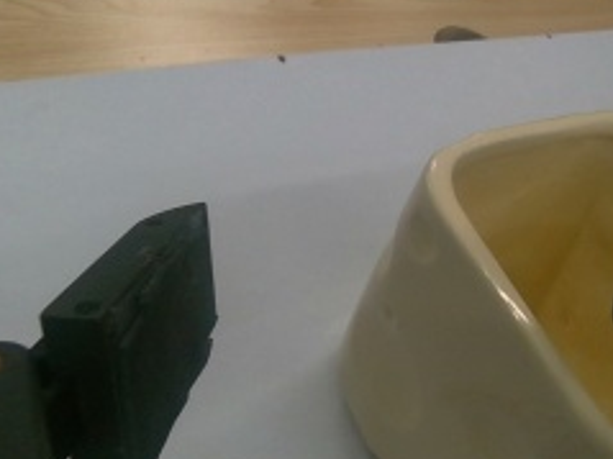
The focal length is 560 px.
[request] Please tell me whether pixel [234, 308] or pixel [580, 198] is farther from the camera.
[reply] pixel [234, 308]
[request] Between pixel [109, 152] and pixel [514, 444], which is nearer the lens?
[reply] pixel [514, 444]
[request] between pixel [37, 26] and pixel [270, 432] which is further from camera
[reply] pixel [37, 26]
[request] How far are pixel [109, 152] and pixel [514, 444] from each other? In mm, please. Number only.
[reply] 205
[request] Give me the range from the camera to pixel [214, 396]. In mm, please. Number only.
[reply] 195
